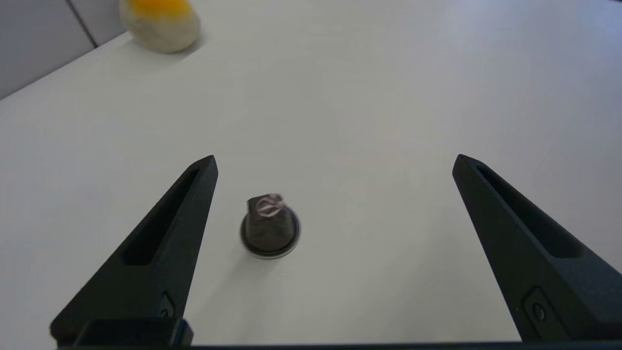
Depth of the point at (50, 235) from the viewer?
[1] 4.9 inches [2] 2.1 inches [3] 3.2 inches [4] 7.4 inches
4
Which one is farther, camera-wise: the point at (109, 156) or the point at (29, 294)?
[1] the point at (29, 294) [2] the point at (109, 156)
2
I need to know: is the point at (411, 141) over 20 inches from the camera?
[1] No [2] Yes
1
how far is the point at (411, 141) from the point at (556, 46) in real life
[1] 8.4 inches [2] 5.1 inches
1
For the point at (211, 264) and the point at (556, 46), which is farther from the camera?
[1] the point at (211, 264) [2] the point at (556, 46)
2
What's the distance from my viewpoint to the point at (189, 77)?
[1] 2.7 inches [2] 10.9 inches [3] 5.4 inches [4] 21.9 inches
2
